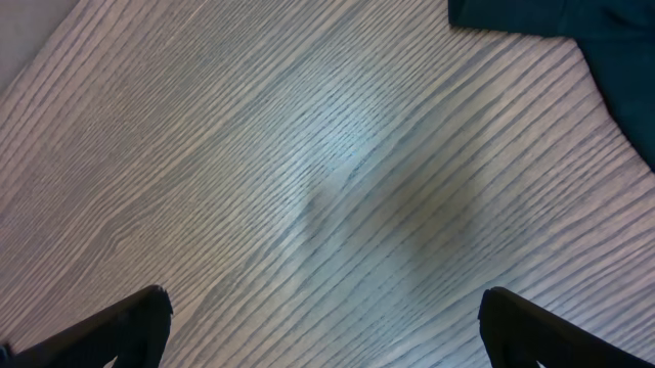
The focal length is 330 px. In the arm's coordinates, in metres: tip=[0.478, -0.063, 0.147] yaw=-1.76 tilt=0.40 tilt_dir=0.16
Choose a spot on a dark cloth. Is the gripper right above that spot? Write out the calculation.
Dark cloth: pixel (610, 25)
Going straight down, the gripper lands at: (354, 218)
Offset right in the picture ≈ 0.161 m
Offset up in the picture ≈ 0.129 m
Picture right, in the arm's axes = (cos(yaw), sin(yaw)) = (cos(-1.76), sin(-1.76)) = (-0.188, -0.982)
Picture up, in the arm's axes = (-sin(yaw), cos(yaw)) = (0.982, -0.188)
Move = offset right · picture right + offset up · picture up = 0.161 · (-0.188, -0.982) + 0.129 · (0.982, -0.188) = (0.096, -0.182) m
Target = tip + move = (0.478, -0.063) + (0.096, -0.182) = (0.574, -0.245) m
Length of the move = √(0.096² + (-0.182)²) = 0.206 m
Lined up (within 0.02 m)? 0.206 ≥ 0.02, so no
